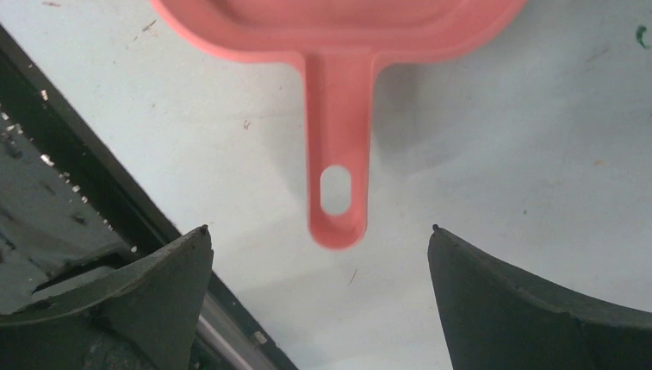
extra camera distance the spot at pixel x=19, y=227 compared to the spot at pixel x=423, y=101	3.1 cm
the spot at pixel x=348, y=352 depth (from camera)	28.1 cm
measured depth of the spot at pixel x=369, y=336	27.1 cm
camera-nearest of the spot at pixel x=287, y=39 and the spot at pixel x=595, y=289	The spot at pixel x=287, y=39
